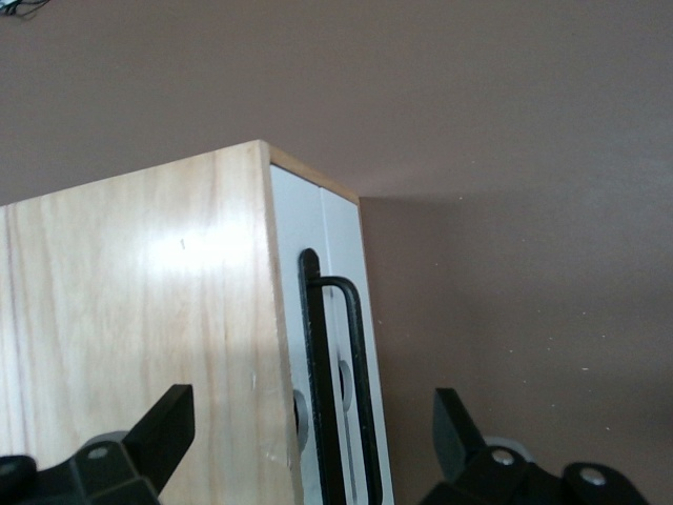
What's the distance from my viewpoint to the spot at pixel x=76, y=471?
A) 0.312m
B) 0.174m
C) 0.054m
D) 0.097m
D

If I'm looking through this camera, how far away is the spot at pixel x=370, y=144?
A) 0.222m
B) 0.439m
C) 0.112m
B

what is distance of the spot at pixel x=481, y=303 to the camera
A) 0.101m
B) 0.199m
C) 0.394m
C

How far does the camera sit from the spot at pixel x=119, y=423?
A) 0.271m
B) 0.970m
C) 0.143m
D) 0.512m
A

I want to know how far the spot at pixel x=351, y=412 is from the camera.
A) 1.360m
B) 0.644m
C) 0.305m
C

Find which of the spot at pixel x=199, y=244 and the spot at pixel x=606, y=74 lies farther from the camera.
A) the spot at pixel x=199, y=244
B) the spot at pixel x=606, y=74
B

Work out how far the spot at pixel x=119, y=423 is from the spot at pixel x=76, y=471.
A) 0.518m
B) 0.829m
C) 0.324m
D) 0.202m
D

